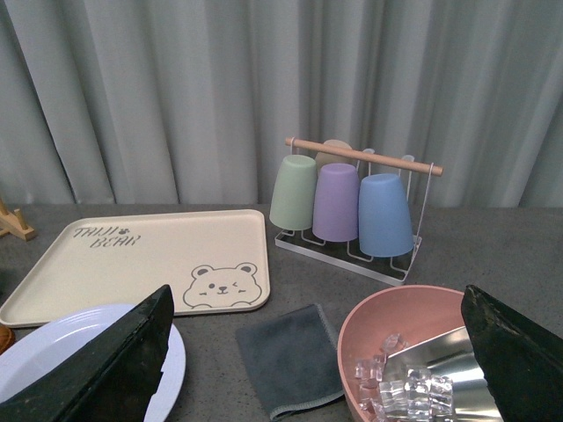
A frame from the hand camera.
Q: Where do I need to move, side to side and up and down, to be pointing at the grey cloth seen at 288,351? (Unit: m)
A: 0.00 left / 0.29 down
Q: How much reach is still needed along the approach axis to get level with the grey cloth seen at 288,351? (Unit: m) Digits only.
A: 0.21
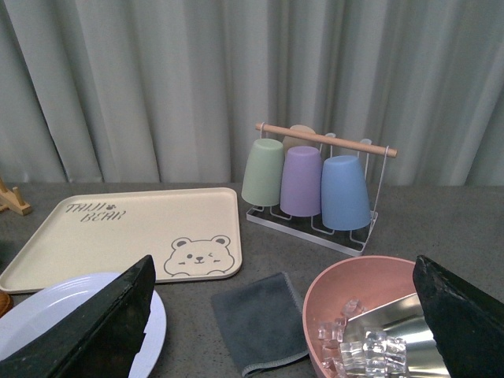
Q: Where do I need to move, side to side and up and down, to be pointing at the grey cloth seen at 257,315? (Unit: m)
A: 0.00 left / 0.29 down
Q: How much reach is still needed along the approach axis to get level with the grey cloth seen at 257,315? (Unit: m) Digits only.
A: 0.21
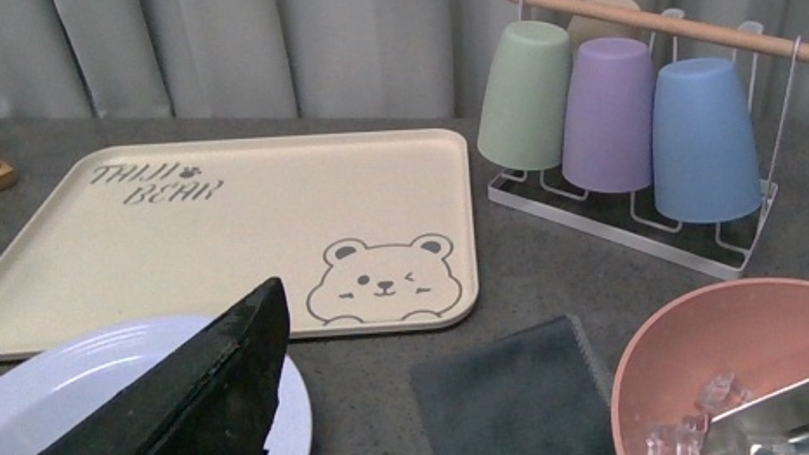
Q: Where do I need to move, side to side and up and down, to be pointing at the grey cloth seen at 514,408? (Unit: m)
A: 0.00 left / 0.29 down
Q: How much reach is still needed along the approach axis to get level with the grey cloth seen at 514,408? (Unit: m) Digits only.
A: 0.21
